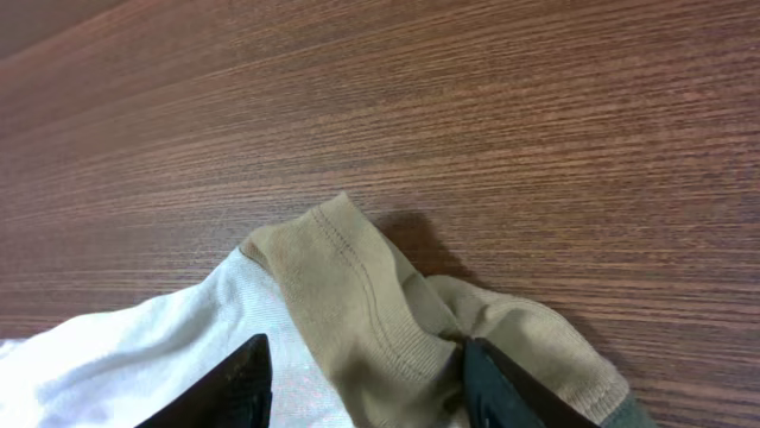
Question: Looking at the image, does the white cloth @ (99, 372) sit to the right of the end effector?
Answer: No.

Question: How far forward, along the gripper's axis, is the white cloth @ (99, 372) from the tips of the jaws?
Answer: 54mm.

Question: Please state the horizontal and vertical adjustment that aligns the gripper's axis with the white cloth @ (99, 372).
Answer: Left 126mm and down 66mm.

